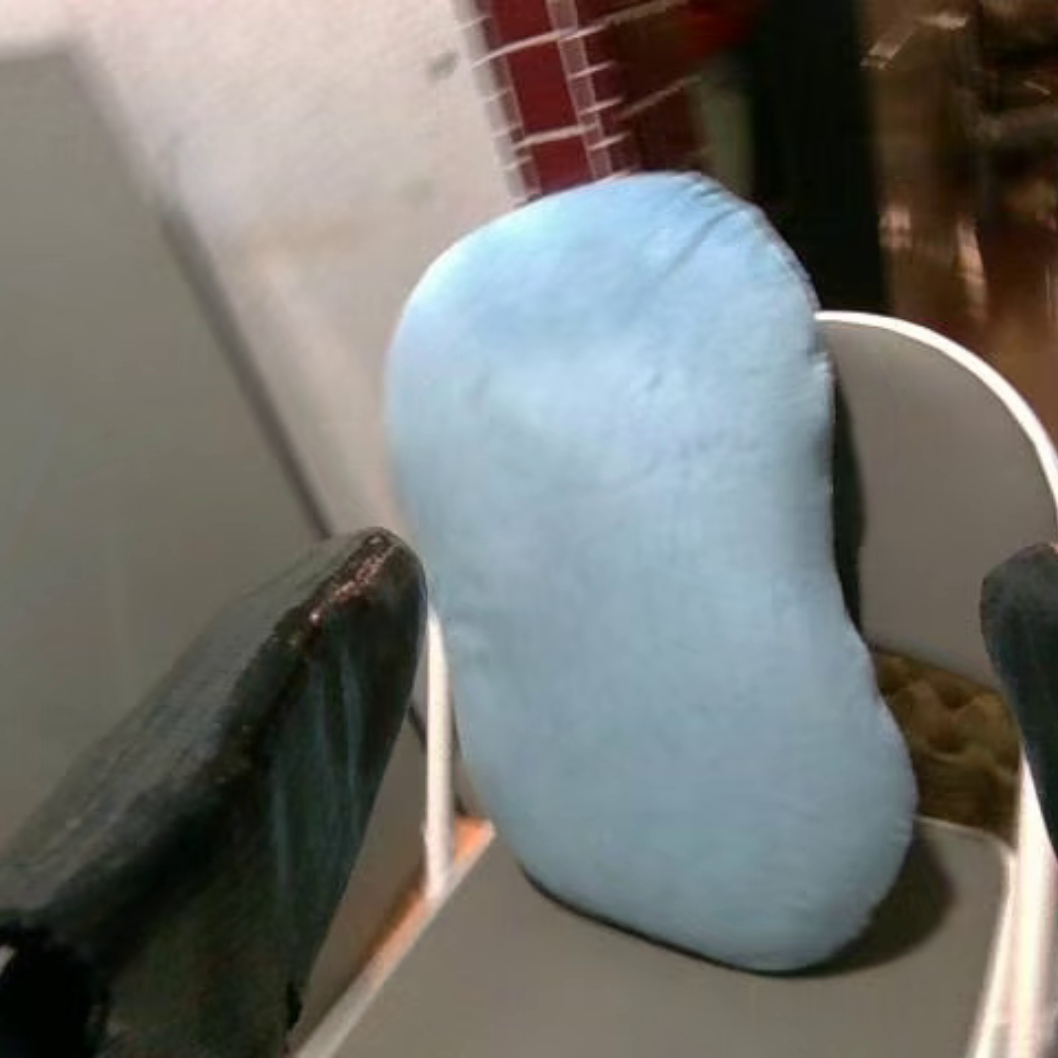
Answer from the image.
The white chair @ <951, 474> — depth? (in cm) ~47.3cm
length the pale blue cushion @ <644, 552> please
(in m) ~0.455m
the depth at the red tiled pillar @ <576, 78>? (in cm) ~51.7cm
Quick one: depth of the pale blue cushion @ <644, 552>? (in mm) ~479mm
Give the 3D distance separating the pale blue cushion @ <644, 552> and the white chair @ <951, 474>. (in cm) ~16.8cm
